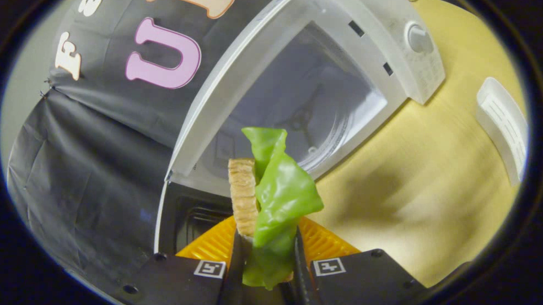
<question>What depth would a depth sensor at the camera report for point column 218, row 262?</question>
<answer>0.067 metres</answer>
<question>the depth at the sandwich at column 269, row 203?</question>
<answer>0.105 metres</answer>
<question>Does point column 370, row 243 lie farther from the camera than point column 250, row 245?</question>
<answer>yes</answer>
